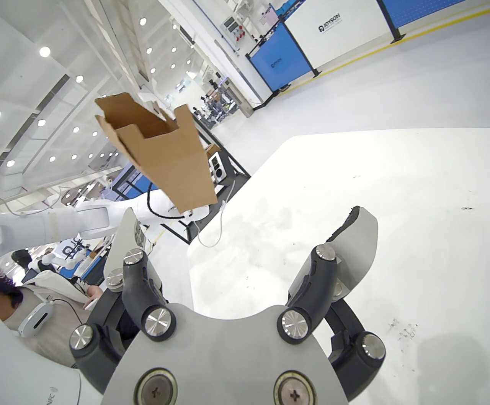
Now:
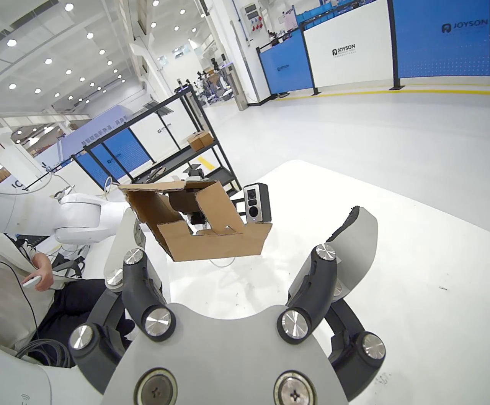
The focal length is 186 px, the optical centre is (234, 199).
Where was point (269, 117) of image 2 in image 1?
[276, 115]
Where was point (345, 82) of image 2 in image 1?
[342, 53]
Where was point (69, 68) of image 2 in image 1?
[94, 130]
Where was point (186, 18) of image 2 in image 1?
[179, 54]
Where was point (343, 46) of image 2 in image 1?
[327, 20]
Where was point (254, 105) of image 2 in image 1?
[259, 107]
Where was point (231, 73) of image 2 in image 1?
[229, 86]
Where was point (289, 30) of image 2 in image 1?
[273, 26]
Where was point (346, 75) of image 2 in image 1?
[340, 45]
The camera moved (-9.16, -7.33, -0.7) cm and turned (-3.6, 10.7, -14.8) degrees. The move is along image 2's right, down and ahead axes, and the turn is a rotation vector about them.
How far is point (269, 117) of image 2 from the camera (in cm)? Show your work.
Match in image 1: (276, 115)
Lens distortion: small
Without the rotation = (276, 115) rotated by (3.6, -10.7, 14.8) degrees = (263, 113)
Parallax in x = 263 - 269 = -6 px, too small to triangulate
Depth ≈ 345.6 cm
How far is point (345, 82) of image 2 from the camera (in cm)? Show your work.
Match in image 1: (342, 53)
Lens distortion: too large to triangulate
Depth ≈ 280.4 cm
